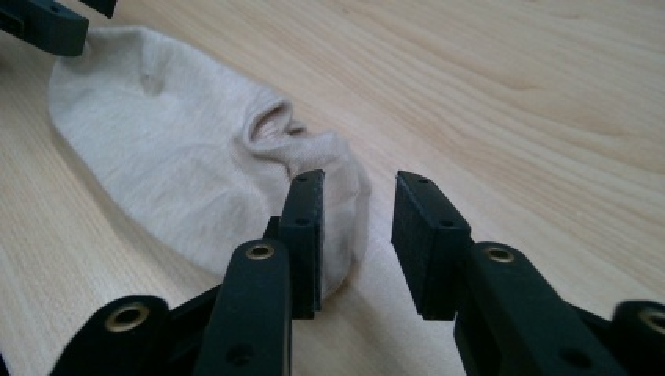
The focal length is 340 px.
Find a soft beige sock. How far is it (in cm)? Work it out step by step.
Location: (187, 140)
Endpoints: (156, 237), (258, 85)
Size in the image = √((258 - 156)² + (237 - 85)²) = 183 px
True size ≈ 8.5 cm
Depth = focal length · true size / size in the image = 340 · 8.5 / 183 = 15.8 cm
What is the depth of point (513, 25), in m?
0.236
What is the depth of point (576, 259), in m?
0.137
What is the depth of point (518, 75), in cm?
20.4
